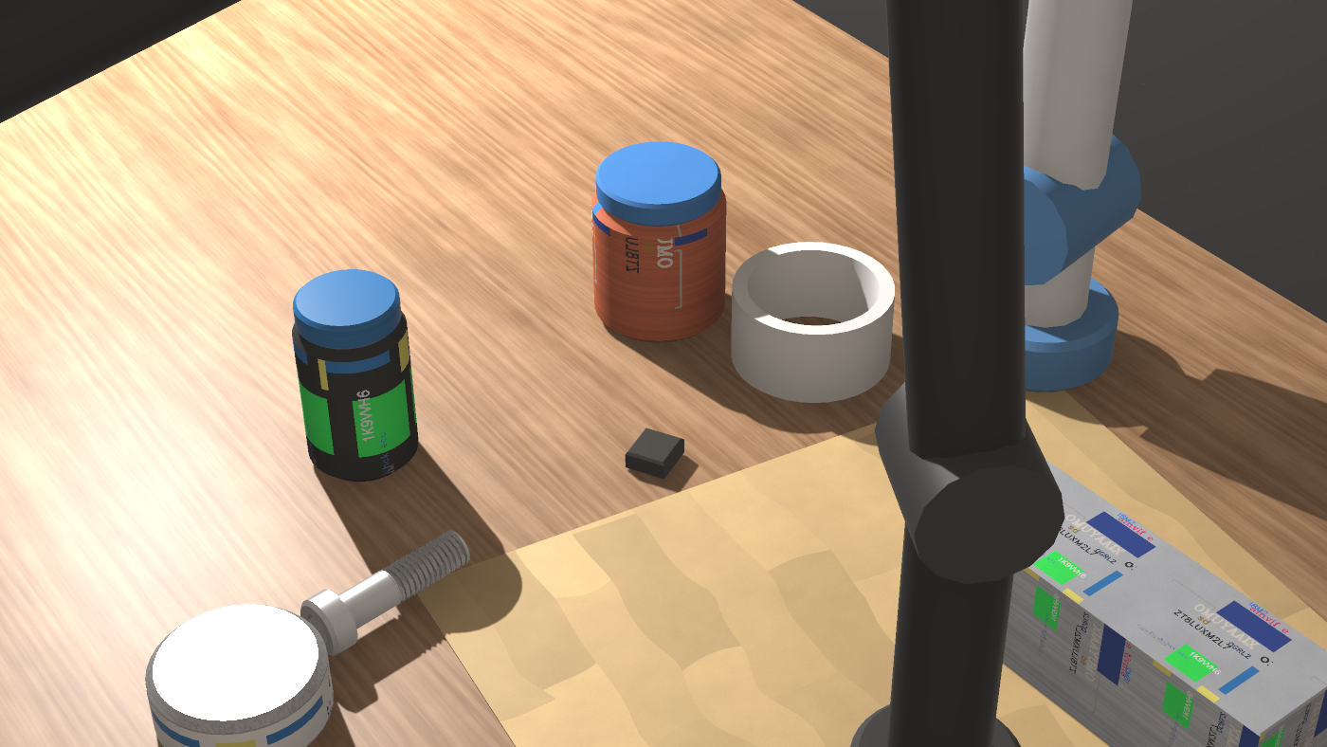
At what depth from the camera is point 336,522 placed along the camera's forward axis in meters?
1.125

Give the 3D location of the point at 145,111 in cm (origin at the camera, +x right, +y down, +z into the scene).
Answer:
(-36.1, -18.3, 147.4)

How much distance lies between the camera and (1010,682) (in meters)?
1.026

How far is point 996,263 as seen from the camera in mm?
756

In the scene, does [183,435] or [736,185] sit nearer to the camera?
[183,435]

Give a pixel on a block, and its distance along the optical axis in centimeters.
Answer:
[654,453], 115.0 centimeters

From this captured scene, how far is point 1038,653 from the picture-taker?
1009 mm

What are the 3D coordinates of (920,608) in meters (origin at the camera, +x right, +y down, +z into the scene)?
(0.105, 0.096, 0.867)

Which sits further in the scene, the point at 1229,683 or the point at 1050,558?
the point at 1050,558

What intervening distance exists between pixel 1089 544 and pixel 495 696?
29.3 centimetres

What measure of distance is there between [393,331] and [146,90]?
482 mm

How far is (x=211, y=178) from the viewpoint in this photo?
1402 mm

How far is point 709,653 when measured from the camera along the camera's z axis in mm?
1043

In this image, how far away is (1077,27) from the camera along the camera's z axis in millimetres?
1085

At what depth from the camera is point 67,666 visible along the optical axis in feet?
3.414

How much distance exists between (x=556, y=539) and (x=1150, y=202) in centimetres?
59.1

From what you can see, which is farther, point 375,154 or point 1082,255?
point 375,154

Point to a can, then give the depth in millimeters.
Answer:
[240, 681], 983 millimeters

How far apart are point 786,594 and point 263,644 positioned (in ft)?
0.863
